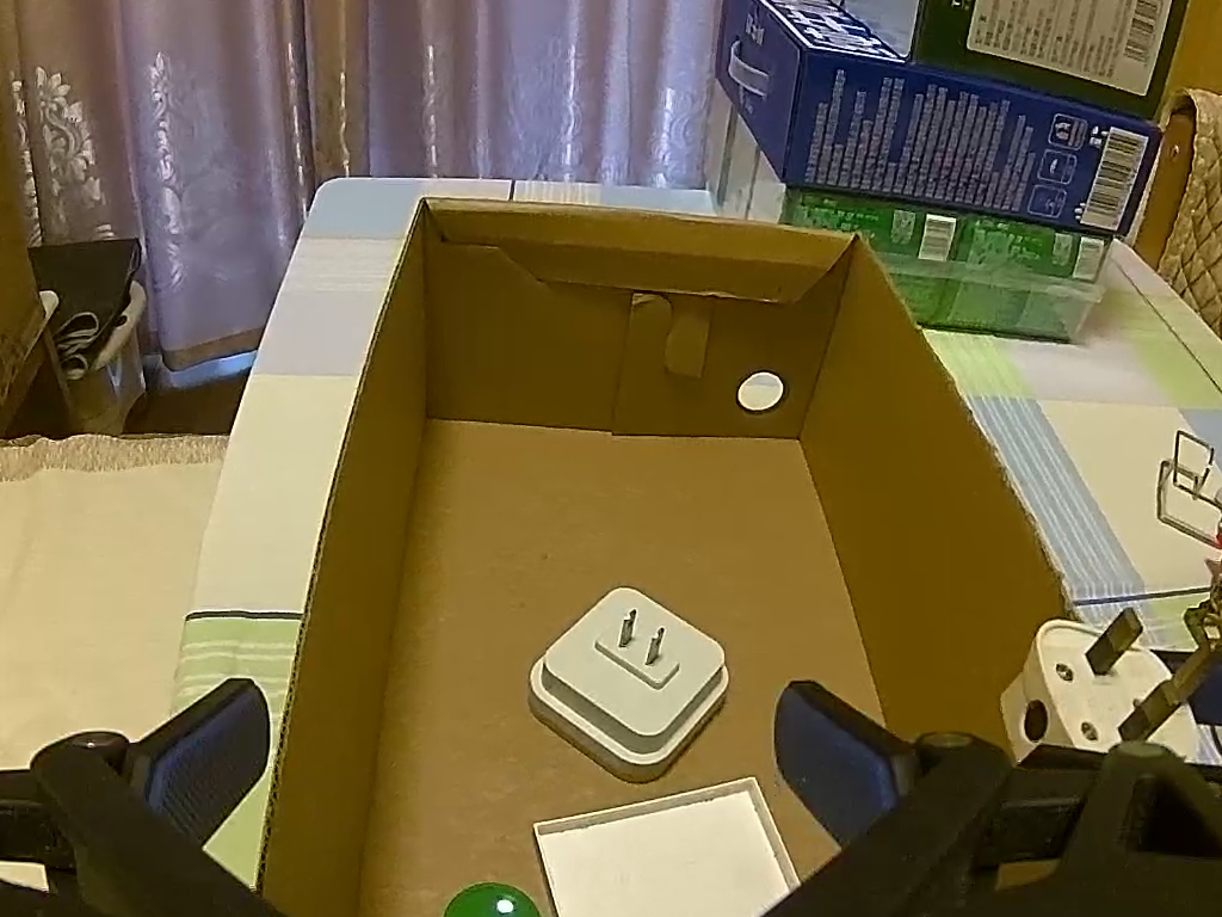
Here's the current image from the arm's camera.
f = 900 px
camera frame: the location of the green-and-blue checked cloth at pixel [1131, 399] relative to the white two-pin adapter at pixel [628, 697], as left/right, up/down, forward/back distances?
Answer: right 0.409 metres / up 0.138 metres / forward 0.227 metres
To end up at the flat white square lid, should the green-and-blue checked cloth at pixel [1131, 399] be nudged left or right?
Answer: left
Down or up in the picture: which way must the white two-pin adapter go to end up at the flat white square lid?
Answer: down
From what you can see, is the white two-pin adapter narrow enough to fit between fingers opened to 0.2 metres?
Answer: yes
